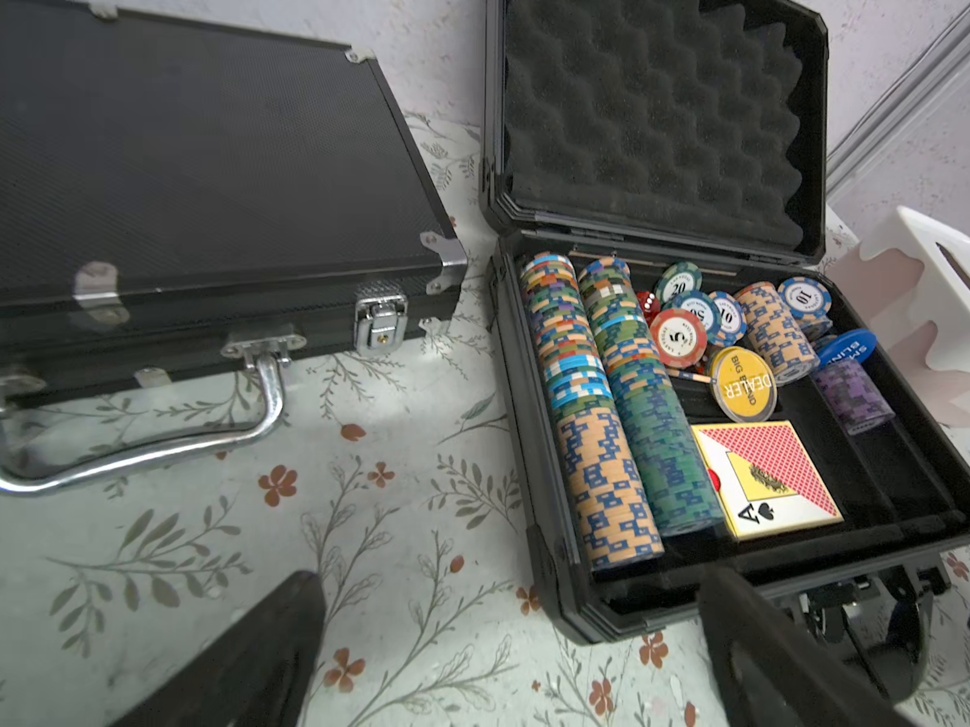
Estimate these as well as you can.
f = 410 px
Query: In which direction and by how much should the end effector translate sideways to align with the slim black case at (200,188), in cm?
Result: left 14.8 cm
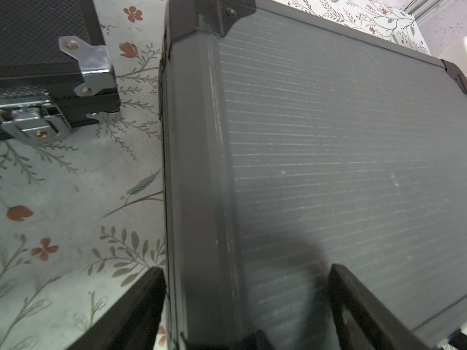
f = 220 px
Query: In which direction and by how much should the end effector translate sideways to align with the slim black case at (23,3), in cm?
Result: left 12.3 cm
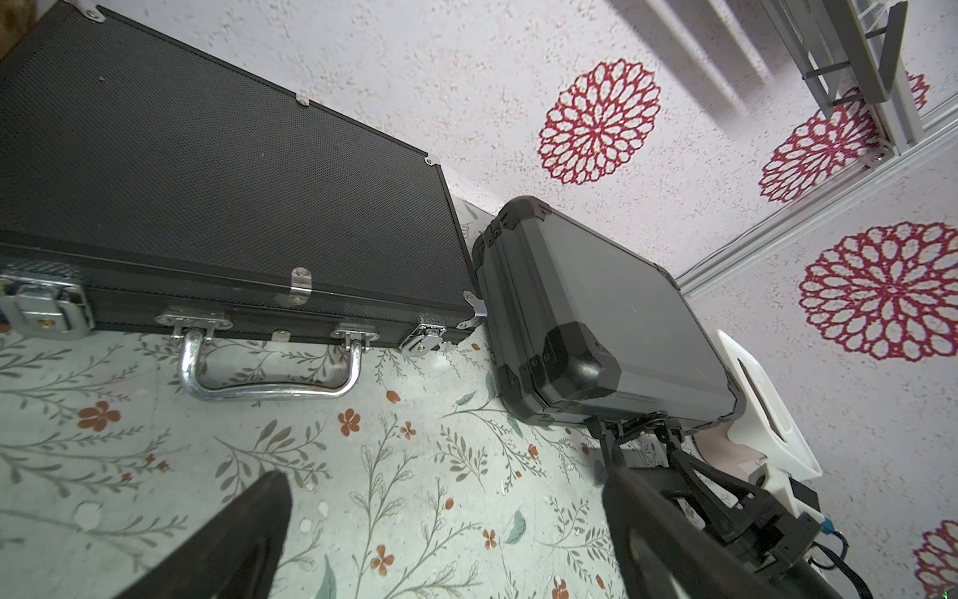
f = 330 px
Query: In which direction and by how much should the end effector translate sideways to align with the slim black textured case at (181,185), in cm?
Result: left 15.7 cm
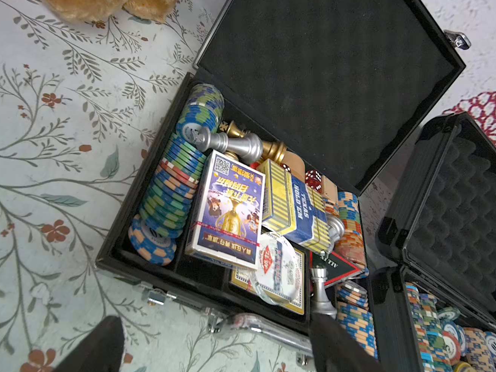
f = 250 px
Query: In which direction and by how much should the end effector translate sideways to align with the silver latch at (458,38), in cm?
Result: right 28.1 cm
